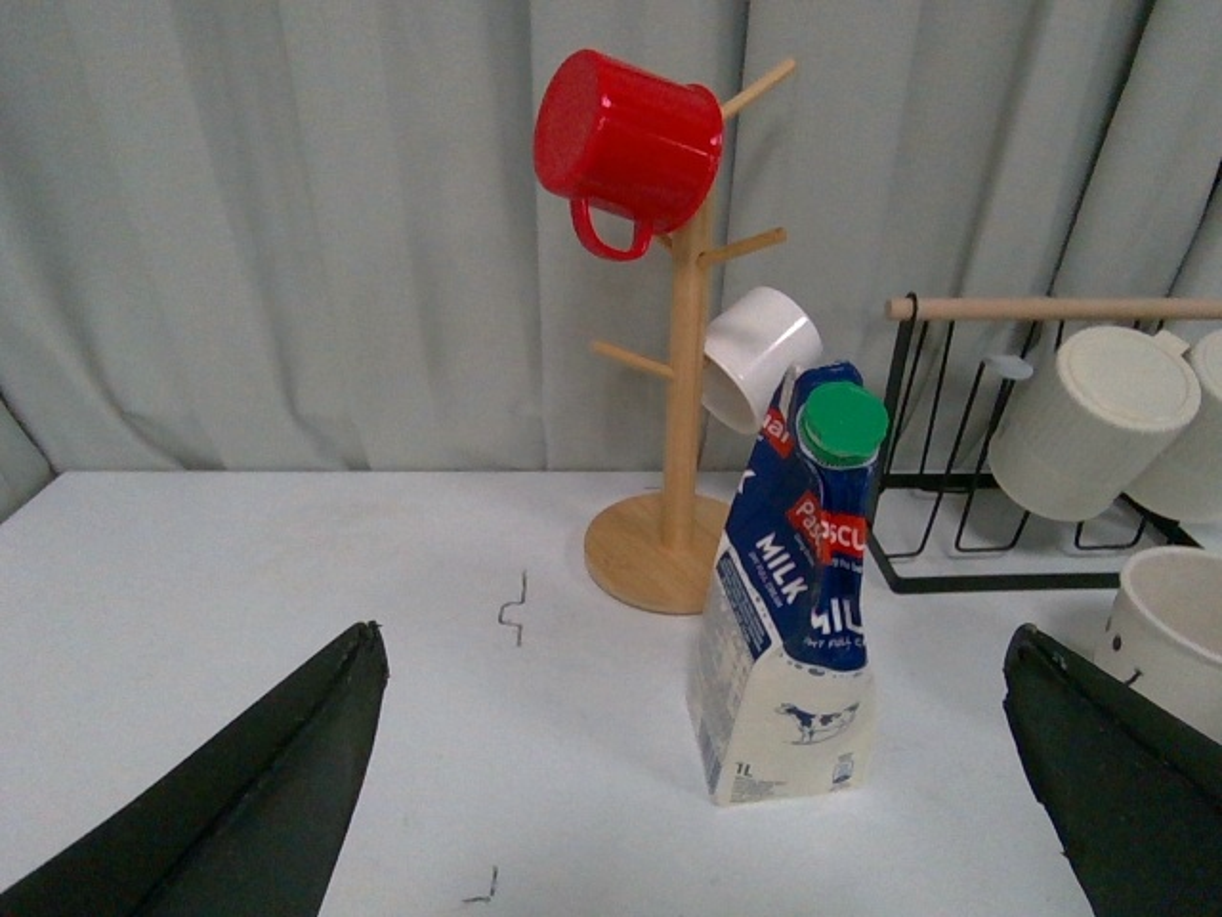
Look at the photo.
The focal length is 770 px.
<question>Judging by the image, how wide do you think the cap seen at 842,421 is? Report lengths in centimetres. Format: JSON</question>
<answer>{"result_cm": 2.9}</answer>
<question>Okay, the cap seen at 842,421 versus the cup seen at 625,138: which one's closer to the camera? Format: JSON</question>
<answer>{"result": "cap"}</answer>
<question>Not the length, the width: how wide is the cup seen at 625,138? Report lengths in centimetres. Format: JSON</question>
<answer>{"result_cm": 8.9}</answer>
